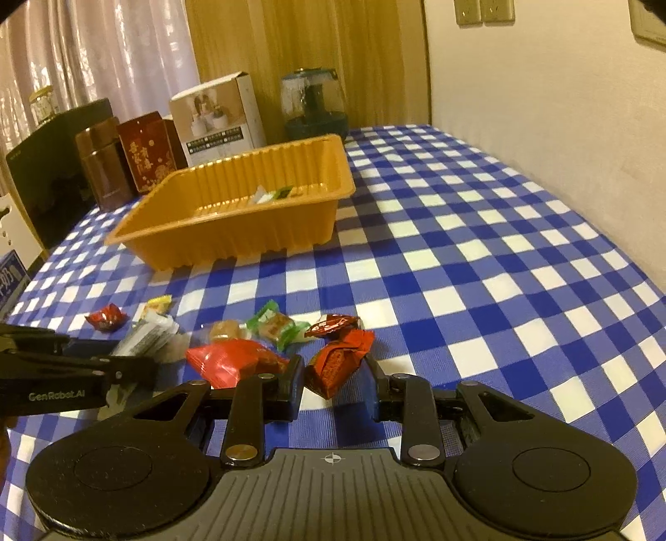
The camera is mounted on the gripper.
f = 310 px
Which is the more distant of the point at column 304, row 189 and the red-wrapped candy at column 337, row 366?
(A) the red-wrapped candy at column 337, row 366
(B) the point at column 304, row 189
-> B
Which is the more distant of the point at column 140, row 159 and the point at column 325, row 423?
(A) the point at column 325, row 423
(B) the point at column 140, row 159
-> B
Which is the more distant of the point at column 69, row 235 and the point at column 502, row 316?
(A) the point at column 69, row 235
(B) the point at column 502, row 316
-> A
Which is the more distant of the point at column 272, row 171 and the point at column 299, row 234?
(A) the point at column 299, row 234
(B) the point at column 272, row 171
-> B
